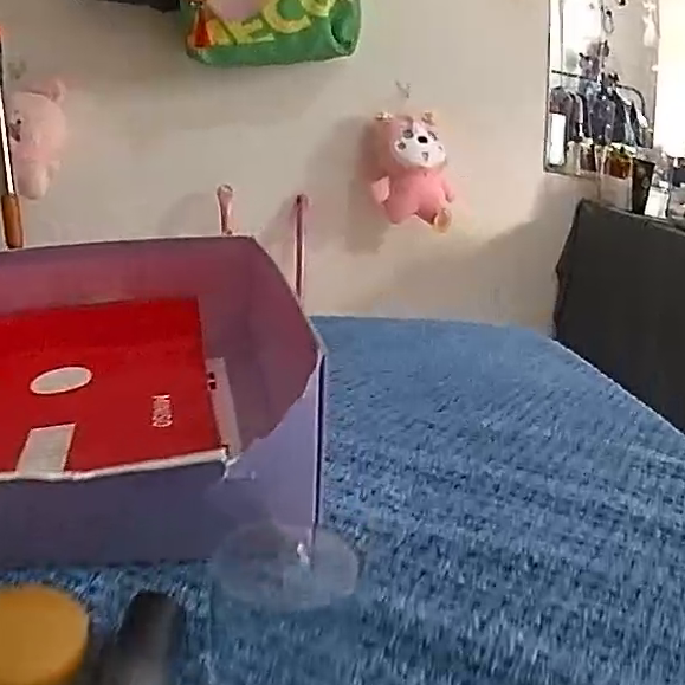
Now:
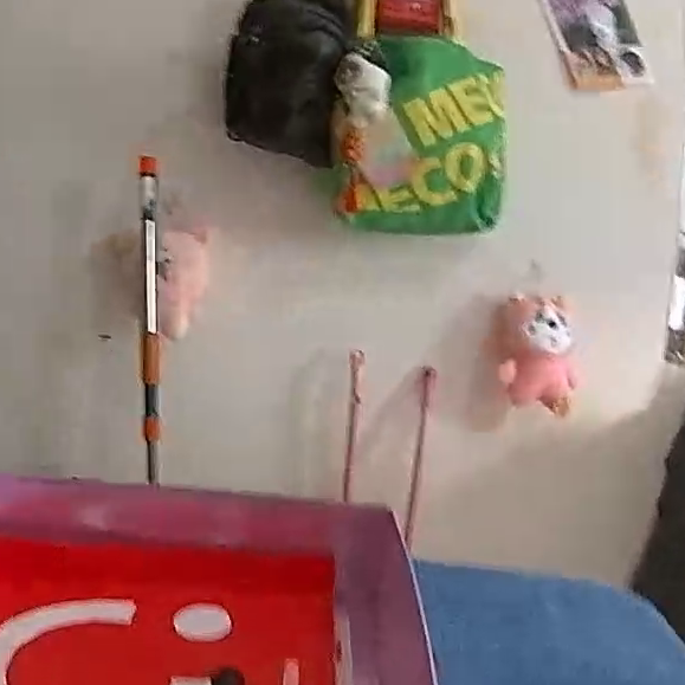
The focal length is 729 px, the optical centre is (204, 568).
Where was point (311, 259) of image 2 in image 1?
[168, 103]
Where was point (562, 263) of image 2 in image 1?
[429, 83]
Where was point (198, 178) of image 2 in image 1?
[45, 40]
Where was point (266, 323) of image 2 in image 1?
[129, 172]
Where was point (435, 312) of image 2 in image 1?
[302, 142]
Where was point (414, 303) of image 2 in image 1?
[279, 134]
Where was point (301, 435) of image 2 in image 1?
hidden
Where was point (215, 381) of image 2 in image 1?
[83, 237]
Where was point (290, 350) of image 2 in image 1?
[156, 196]
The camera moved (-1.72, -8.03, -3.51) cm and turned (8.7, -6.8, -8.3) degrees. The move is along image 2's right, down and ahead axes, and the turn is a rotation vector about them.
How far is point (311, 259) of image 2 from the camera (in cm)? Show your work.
Same point in image 1: (168, 103)
Lens distortion: too large to triangulate
Depth by eye ≈ 134.8 cm
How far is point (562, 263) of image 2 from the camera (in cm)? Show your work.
Same point in image 1: (429, 83)
Lens distortion: too large to triangulate
Depth by eye ≈ 128.0 cm
